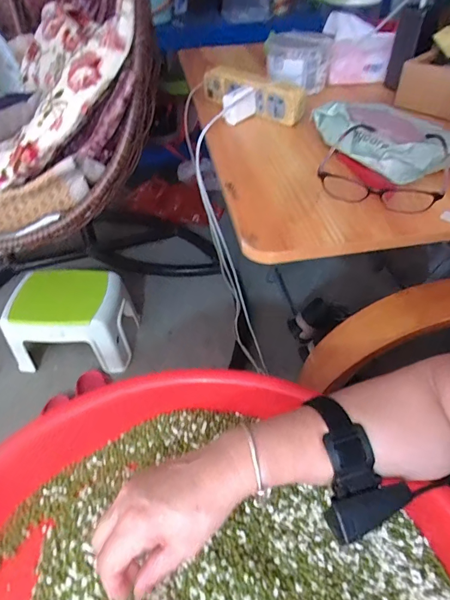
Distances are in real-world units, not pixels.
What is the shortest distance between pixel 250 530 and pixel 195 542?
0.107m

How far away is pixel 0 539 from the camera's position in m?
0.397

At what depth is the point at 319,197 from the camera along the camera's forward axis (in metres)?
0.501

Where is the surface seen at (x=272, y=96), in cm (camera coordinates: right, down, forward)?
(7.5, -32.5, 63.7)

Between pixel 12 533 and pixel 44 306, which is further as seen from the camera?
pixel 44 306

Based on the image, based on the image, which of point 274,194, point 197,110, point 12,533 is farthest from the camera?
point 197,110

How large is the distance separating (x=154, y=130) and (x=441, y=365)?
1675 millimetres

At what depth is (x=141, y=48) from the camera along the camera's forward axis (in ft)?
1.933

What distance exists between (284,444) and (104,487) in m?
0.221

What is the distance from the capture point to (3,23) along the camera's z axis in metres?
1.126

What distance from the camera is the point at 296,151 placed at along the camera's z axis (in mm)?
604

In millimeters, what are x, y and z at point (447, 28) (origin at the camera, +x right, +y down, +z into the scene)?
(362, -442, 650)

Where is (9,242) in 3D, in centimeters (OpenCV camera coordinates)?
(-36.2, -9.8, 67.1)

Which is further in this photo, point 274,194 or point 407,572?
point 274,194

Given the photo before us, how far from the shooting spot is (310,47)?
2.420ft

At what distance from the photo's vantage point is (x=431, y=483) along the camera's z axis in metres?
0.348

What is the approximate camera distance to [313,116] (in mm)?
603

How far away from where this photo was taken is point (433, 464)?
0.338 metres

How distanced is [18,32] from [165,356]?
1005 mm

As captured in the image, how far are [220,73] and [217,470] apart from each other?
0.638 m

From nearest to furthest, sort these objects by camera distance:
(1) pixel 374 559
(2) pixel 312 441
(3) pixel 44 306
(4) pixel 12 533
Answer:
(2) pixel 312 441, (1) pixel 374 559, (4) pixel 12 533, (3) pixel 44 306

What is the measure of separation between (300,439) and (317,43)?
722mm

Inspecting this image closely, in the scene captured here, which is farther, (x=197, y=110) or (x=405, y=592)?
(x=197, y=110)
